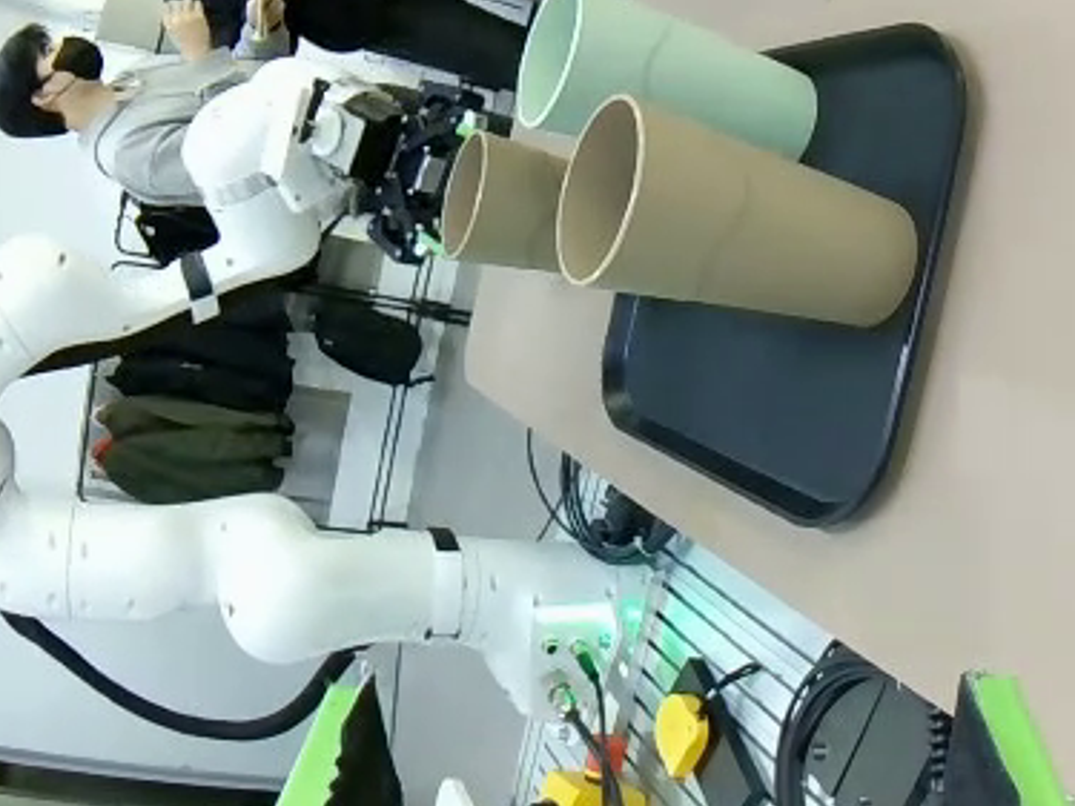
In real life, the tan cup at pixel column 680, row 210 is about 17.2 centimetres long.
Width-wise, the tan cup at pixel column 680, row 210 comes in at 7.2 centimetres.
The picture puts the tan cup at pixel column 680, row 210 at a depth of 42.3 centimetres.
